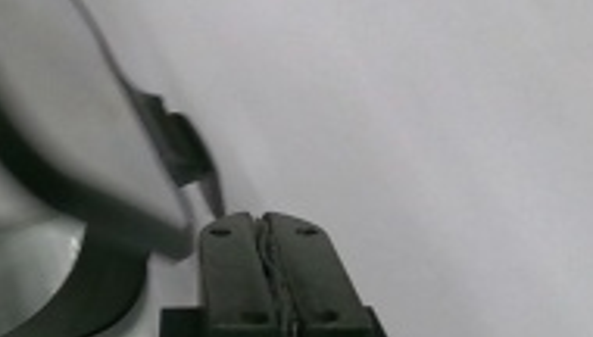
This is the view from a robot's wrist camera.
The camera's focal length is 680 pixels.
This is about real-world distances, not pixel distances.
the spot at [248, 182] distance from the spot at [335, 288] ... 16.3 centimetres
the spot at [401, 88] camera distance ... 27.4 centimetres
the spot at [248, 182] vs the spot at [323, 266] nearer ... The spot at [323, 266]
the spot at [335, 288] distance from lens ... 8.6 centimetres
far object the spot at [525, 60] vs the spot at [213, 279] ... The spot at [525, 60]
